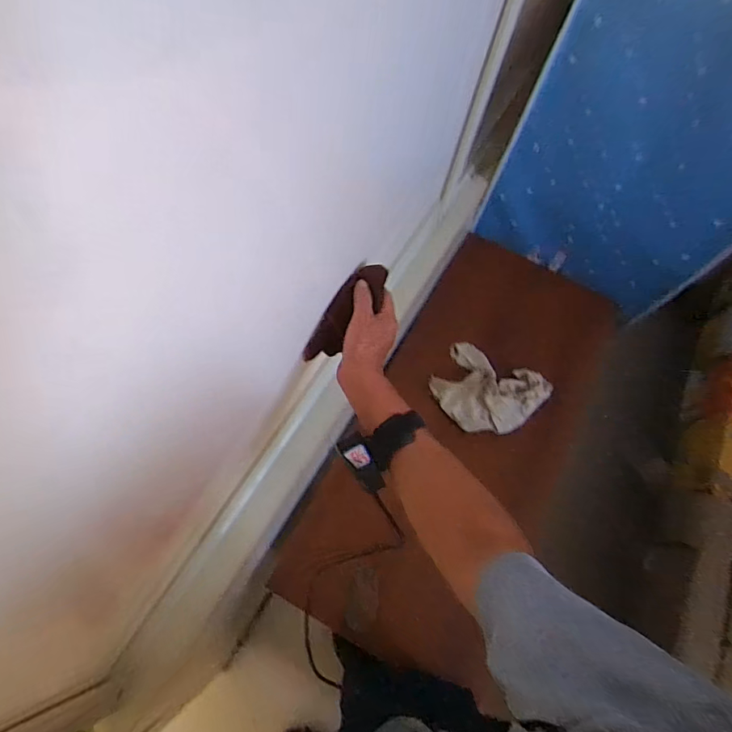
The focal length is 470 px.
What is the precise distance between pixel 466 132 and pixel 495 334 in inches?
29.30

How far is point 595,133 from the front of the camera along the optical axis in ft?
2.651

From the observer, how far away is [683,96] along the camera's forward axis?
68.5 cm

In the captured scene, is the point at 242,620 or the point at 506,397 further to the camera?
the point at 242,620

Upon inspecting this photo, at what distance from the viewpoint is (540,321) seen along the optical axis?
49.61 inches

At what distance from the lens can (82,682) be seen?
0.513 metres

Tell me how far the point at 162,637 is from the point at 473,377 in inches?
26.57

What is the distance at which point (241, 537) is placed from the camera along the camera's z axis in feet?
2.292

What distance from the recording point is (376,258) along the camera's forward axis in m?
0.846

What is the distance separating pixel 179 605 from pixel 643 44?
104.2 centimetres

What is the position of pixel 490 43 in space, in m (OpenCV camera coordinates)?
(0.165, -0.427, 0.620)

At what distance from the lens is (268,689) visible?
1268 millimetres

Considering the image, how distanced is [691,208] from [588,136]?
0.212 meters

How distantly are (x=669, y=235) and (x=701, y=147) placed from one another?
0.546 ft

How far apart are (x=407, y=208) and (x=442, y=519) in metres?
0.524

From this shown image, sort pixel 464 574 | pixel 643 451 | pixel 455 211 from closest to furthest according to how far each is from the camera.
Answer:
pixel 464 574, pixel 455 211, pixel 643 451

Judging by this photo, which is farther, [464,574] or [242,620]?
[242,620]

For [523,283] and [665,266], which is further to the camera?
[523,283]

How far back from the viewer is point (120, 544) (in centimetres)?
59.2

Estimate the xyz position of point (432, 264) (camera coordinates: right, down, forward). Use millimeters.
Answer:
(136, -207, 958)

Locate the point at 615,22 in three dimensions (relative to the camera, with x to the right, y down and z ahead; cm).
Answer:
(38.3, -52.9, 72.0)

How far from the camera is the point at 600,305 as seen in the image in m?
1.041

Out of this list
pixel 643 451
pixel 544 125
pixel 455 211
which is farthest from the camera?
pixel 643 451
